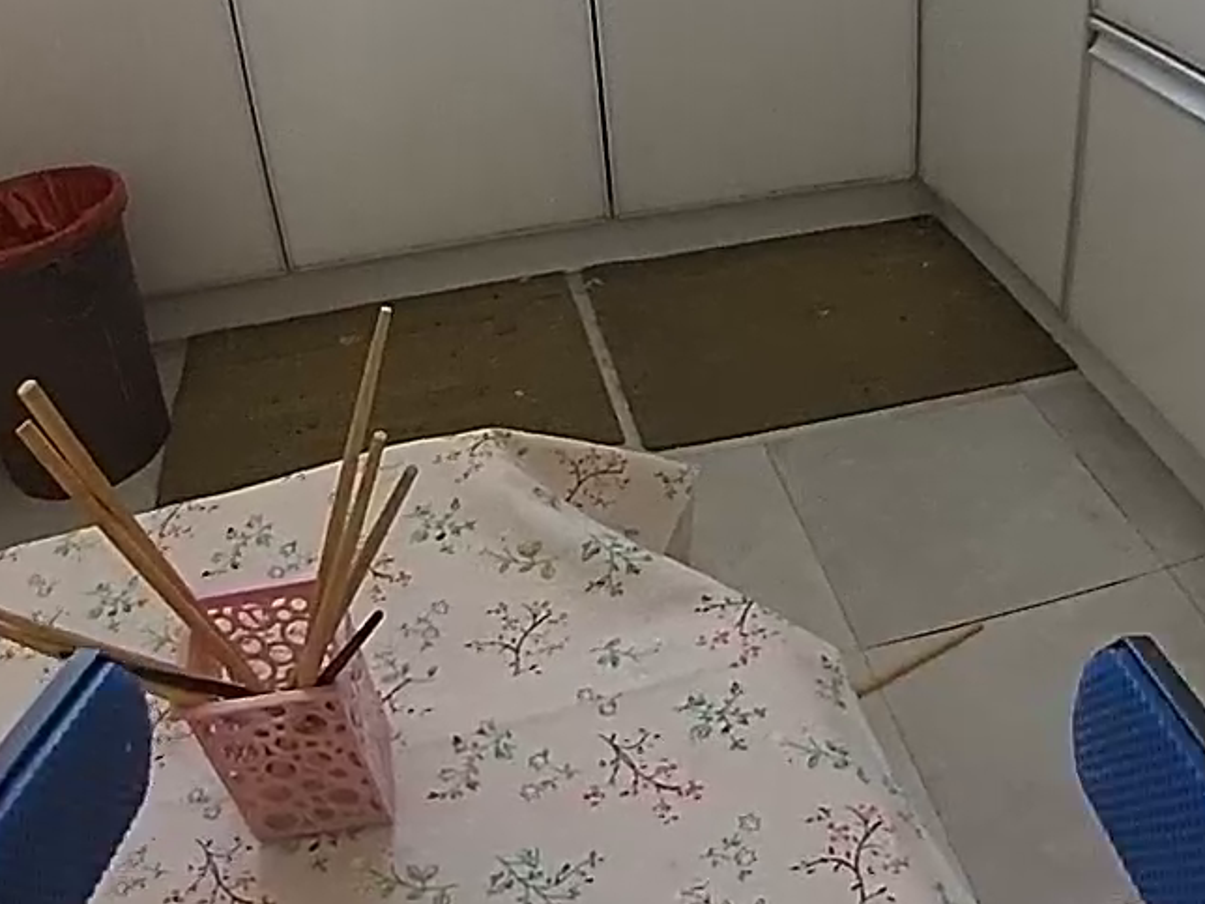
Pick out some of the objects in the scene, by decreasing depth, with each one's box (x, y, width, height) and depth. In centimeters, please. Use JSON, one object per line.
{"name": "brown floor mat", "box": [586, 217, 482, 230], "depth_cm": 134.5}
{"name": "brown floor mat", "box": [157, 275, 464, 227], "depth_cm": 130.2}
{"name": "pink plastic basket", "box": [185, 580, 208, 262], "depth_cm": 46.9}

